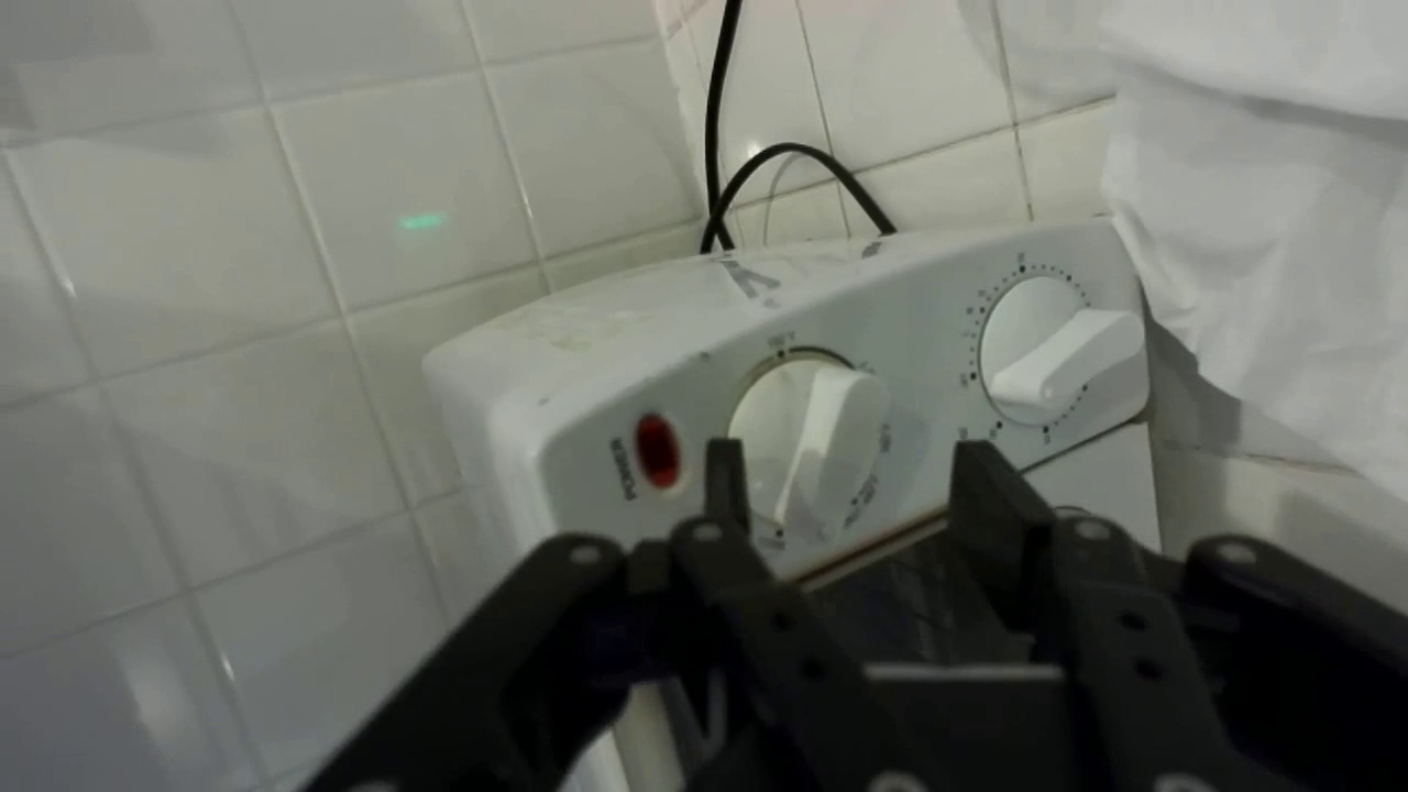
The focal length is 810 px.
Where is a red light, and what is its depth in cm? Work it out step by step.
Position in the image: (657, 449)
Endpoints: (647, 415), (667, 487)
Apparent size = √((667 - 647)² + (487 - 415)²) = 75 px
True size ≈ 1.7 cm
Depth = focal length × true size / apparent size = 810 × 1.7 / 75 = 18.4 cm
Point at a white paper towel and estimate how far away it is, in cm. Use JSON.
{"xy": [1258, 128], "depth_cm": 19.7}
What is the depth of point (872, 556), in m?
0.206
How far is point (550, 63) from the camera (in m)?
0.477
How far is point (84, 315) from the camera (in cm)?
38.9
